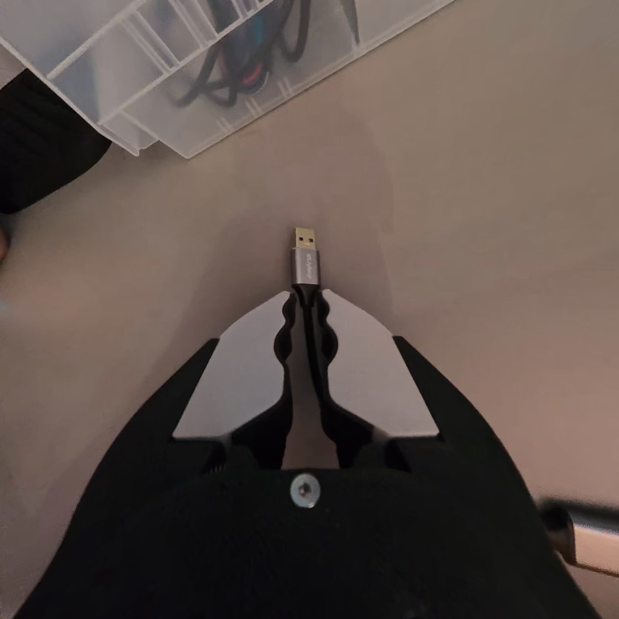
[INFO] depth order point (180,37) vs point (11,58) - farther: point (11,58)
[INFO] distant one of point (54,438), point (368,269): point (54,438)
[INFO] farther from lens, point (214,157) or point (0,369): point (0,369)
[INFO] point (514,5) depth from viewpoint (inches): 5.2
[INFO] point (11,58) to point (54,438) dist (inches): 16.5
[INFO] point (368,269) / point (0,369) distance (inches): 13.2
